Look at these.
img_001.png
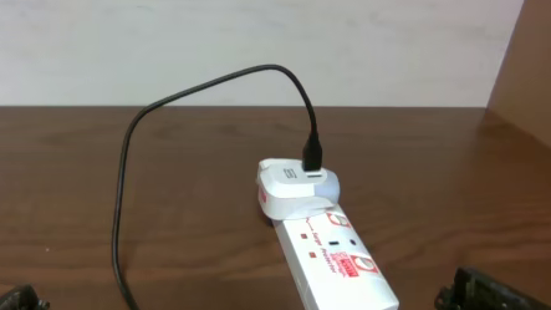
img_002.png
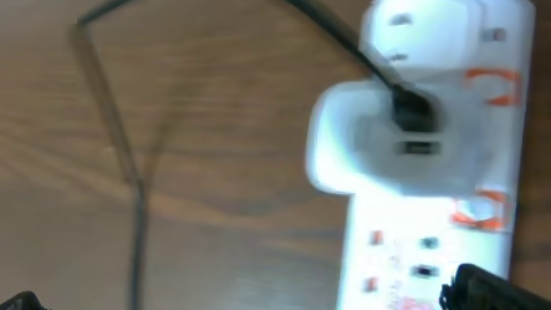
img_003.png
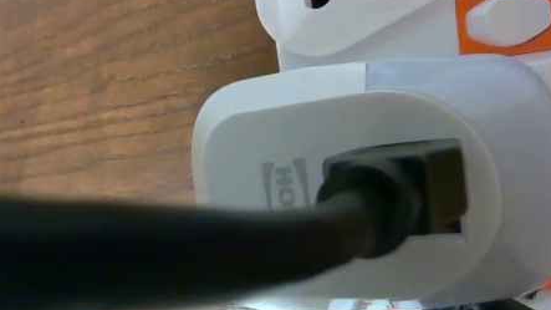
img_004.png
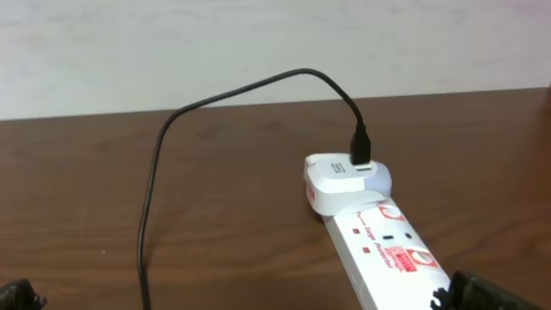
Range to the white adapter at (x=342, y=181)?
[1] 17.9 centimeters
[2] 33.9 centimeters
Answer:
[2] 33.9 centimeters
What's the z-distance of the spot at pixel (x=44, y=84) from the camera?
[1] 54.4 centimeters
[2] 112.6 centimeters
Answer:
[1] 54.4 centimeters
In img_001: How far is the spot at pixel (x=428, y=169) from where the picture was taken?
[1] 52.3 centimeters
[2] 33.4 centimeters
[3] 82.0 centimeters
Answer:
[1] 52.3 centimeters
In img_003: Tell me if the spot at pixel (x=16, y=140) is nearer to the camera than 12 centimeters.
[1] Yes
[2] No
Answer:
[2] No
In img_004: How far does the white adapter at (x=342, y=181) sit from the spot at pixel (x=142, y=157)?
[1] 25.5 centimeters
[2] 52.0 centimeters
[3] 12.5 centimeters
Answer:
[1] 25.5 centimeters
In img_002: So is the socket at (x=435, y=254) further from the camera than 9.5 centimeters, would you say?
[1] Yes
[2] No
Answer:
[1] Yes
